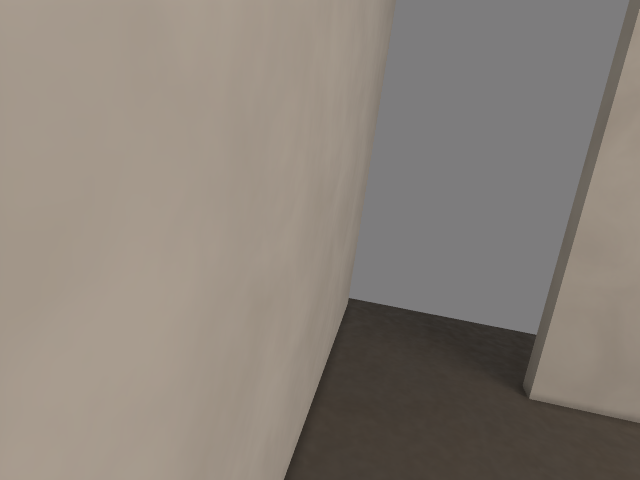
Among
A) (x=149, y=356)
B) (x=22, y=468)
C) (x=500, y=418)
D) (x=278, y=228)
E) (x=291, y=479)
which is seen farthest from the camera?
(x=500, y=418)

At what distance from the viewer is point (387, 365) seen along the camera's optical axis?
1.873 metres

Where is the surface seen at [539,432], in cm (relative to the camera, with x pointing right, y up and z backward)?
(80.0, -70.2, -154.9)

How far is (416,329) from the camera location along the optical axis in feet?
7.516

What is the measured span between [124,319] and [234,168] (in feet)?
0.658

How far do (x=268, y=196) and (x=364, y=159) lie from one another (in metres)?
1.422

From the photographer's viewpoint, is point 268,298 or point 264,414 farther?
point 264,414

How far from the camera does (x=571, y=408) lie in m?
1.734

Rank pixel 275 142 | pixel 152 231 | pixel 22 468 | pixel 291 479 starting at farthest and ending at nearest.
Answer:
1. pixel 291 479
2. pixel 275 142
3. pixel 152 231
4. pixel 22 468

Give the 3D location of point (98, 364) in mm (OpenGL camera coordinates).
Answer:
(-142, -80, -273)

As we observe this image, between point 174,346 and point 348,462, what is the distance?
1.091 metres

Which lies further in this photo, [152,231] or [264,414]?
[264,414]

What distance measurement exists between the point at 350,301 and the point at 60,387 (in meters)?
2.359

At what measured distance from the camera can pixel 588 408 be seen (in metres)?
1.724

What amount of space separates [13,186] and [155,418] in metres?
0.247

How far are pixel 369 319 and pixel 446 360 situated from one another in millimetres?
488

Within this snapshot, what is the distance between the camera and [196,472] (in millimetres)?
486

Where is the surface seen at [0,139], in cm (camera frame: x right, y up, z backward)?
(-13.5, 4.3, -18.0)

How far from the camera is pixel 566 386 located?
172.3cm

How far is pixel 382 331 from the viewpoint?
2.208 metres

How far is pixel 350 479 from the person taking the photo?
1214mm

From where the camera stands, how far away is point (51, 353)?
0.231 m
